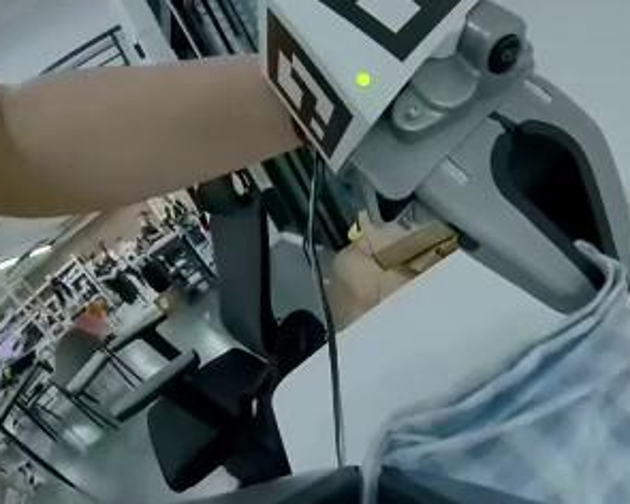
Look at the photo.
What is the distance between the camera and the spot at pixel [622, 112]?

13.3 in.

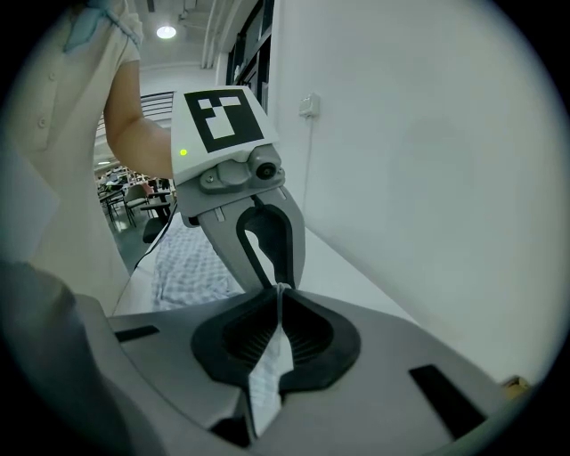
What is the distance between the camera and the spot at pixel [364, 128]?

12.2 in.

